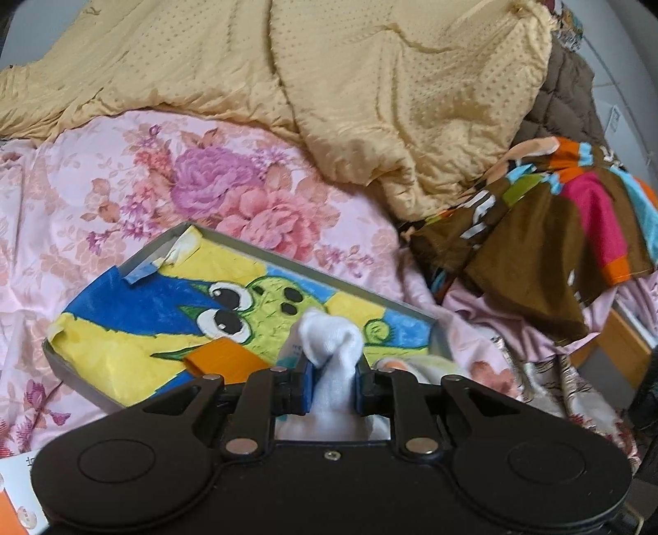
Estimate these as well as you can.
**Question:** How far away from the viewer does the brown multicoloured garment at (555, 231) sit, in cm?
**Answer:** Around 34.0 centimeters.

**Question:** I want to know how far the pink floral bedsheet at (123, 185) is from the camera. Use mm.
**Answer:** Roughly 334 millimeters from the viewpoint.

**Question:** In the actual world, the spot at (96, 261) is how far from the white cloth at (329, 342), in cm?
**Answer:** roughly 30.5 centimeters

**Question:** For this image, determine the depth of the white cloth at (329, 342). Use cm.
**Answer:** Roughly 13.2 centimeters.

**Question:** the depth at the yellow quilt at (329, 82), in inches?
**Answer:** Estimated at 21.3 inches.

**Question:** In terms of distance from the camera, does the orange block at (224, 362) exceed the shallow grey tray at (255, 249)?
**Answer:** nope

